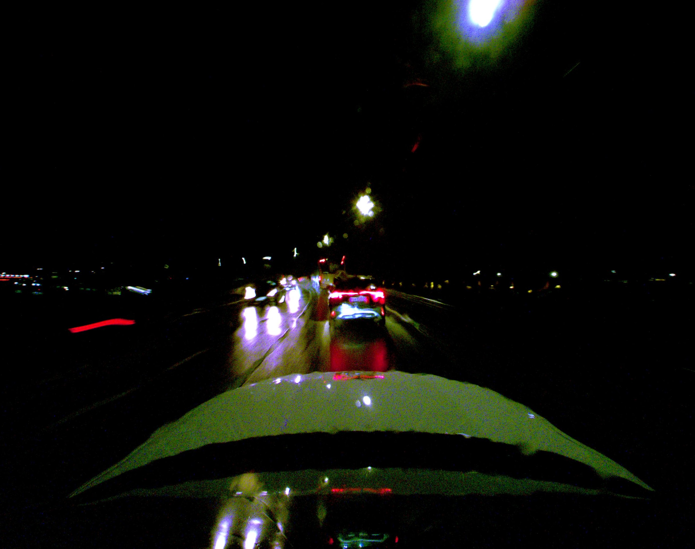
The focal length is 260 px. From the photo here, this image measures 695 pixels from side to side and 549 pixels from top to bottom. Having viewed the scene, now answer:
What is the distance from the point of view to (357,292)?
694 cm

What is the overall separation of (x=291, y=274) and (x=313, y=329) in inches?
1048

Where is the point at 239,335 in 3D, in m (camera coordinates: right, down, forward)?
(-2.89, 1.57, 6.67)

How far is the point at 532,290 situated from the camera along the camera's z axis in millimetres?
7885

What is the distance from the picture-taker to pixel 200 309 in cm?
1218

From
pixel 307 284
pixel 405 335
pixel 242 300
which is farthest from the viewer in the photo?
pixel 307 284

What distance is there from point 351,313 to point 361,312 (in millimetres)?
269

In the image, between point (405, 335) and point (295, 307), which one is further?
point (295, 307)

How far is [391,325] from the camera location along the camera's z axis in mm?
7314

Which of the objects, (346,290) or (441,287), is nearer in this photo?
(346,290)

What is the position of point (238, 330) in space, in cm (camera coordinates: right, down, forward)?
(-322, 162, 736)

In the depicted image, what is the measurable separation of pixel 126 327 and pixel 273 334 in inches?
118

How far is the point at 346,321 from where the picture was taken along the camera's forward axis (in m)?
6.83

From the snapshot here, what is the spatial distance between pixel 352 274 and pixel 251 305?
368 inches

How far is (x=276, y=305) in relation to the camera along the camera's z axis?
15274 mm

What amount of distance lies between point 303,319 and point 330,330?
250 cm

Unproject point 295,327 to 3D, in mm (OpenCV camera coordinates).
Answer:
(-1696, 1607, 7802)

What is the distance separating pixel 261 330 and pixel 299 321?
143cm

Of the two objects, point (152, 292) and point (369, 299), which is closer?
point (369, 299)

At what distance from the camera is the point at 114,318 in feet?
14.6

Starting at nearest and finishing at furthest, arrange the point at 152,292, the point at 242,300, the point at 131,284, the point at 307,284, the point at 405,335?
1. the point at 405,335
2. the point at 131,284
3. the point at 152,292
4. the point at 242,300
5. the point at 307,284

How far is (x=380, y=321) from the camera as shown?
697 cm

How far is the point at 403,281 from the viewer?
2181cm
